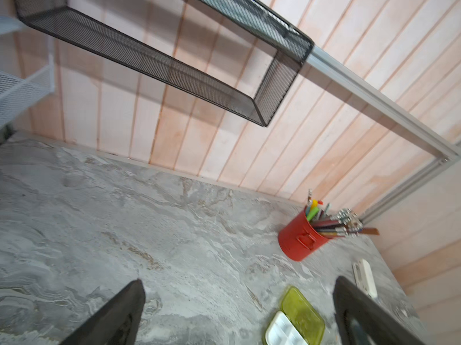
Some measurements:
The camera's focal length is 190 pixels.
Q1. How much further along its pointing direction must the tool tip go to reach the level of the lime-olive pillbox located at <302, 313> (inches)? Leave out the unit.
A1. 7.2

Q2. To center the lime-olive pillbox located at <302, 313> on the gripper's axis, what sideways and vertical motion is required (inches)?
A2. 5.5 right / 13.7 down

